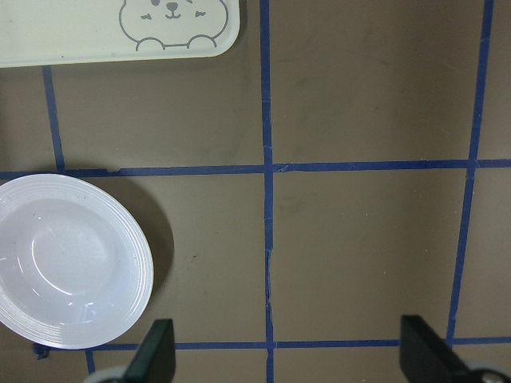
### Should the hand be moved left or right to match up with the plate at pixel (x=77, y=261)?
left

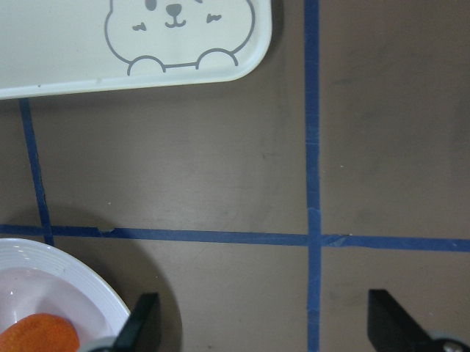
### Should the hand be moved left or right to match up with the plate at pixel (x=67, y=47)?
left

